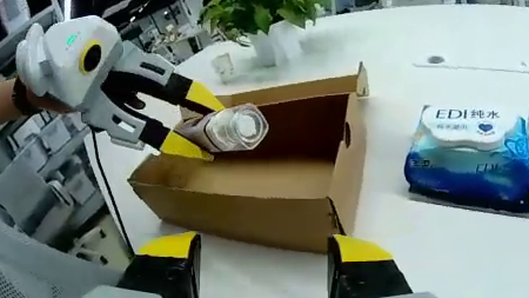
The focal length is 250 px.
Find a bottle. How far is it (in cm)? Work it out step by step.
Position in the image: (239, 127)
Edges: (217, 112), (228, 151)
Size in the image = √((228 − 217)² + (151 − 112)²) = 41 px
True size ≈ 3.1 cm
Distance = focal length × true size / size in the image = 250 × 3.1 / 41 = 18.9 cm
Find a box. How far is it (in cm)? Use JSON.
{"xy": [314, 127], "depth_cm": 32.1}
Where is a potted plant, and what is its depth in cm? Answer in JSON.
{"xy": [256, 10], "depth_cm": 59.0}
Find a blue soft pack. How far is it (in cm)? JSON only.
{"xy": [470, 154], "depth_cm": 16.8}
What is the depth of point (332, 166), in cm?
31.0
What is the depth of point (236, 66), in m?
0.953
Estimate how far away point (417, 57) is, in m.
0.463
